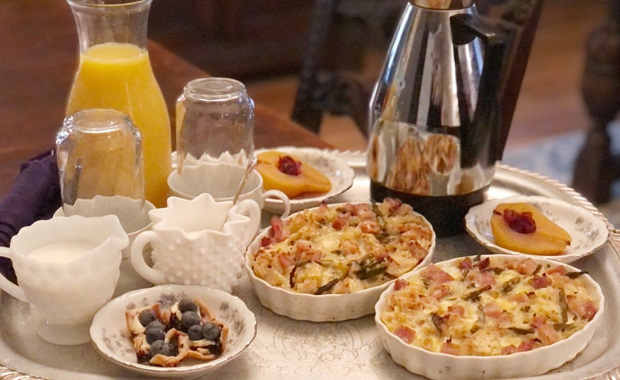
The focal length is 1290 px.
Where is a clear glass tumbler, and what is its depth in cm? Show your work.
Location: (101, 167)
Opposite edges: (83, 110), (127, 233)
Apparent span = √((127 - 83)² + (233 - 110)²) = 131 px
Real span ≈ 11.3 cm
Depth = focal length · real span / apparent span = 1290 · 11.3 / 131 = 111.3 cm
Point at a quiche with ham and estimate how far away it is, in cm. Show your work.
Location: (488, 306)
Opposite edges: (379, 313), (598, 300)
Apparent span = √((598 - 379)² + (313 - 300)²) = 219 px
Real span ≈ 17.6 cm
Depth = focal length · real span / apparent span = 1290 · 17.6 / 219 = 103.7 cm
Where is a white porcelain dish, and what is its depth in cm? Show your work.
Location: (312, 300)
Opposite edges: (254, 291), (427, 263)
Apparent span = √((427 - 254)² + (291 - 263)²) = 175 px
Real span ≈ 14.5 cm
Depth = focal length · real span / apparent span = 1290 · 14.5 / 175 = 106.9 cm
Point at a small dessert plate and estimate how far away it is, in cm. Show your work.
Location: (553, 211)
Opposite edges: (465, 218), (607, 233)
Apparent span = √((607 - 465)² + (233 - 218)²) = 143 px
Real span ≈ 13.3 cm
Depth = focal length · real span / apparent span = 1290 · 13.3 / 143 = 120.0 cm
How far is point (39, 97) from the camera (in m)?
1.591
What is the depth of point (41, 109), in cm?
155.2
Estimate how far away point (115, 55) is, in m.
1.155
